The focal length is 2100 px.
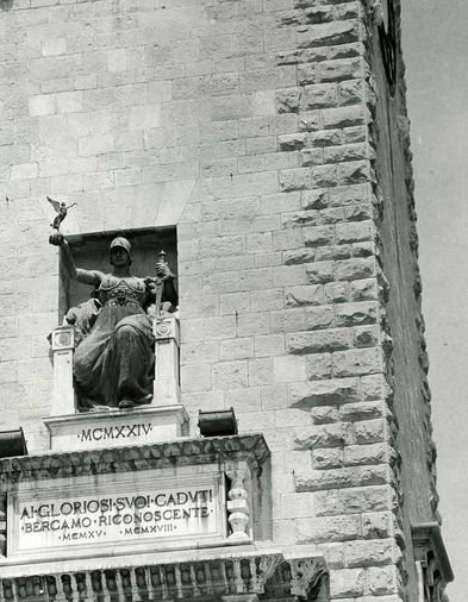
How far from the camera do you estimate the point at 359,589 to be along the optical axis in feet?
65.5

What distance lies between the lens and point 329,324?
21.2 meters

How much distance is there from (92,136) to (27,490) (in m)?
4.21

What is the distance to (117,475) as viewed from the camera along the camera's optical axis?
20510 mm

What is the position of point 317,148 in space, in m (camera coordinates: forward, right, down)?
(22.04, 0.87, -1.61)

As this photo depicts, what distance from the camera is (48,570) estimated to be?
20.0 metres

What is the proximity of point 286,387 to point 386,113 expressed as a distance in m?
5.88

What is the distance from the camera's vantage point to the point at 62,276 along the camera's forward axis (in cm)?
2197

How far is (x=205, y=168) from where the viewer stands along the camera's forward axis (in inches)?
875

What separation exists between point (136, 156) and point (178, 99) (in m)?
0.79

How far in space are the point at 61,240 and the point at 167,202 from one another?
1236mm

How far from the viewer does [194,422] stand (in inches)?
824

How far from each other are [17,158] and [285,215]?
10.0 feet

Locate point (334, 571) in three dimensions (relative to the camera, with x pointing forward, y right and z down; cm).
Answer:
(2006, 96, 259)

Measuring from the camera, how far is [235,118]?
73.5 feet

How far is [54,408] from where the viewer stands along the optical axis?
21070 millimetres

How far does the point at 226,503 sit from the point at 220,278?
2593 mm

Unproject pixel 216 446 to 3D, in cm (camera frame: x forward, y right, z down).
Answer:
(2036, -17, 142)
